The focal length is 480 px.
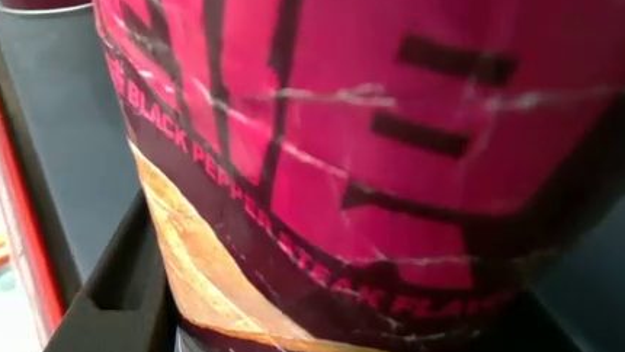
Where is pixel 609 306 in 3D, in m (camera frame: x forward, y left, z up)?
(0.179, -0.104, -0.046)

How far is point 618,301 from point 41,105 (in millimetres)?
259

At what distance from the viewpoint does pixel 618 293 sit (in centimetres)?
18.2

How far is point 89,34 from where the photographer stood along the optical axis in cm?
25.8

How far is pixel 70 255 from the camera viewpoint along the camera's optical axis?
176mm

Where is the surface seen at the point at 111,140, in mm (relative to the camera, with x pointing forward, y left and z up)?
(212, 94, 17)

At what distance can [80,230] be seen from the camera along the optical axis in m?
0.182

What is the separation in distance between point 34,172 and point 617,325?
0.236 meters

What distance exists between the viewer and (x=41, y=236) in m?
0.179

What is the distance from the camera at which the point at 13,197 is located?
7.39 inches

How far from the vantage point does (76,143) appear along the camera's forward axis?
21.0 cm

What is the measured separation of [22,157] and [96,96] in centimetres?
4.7

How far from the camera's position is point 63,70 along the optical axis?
0.781 ft

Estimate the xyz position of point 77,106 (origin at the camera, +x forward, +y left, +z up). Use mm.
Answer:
(224, 117, 34)

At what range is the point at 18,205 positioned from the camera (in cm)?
18.4
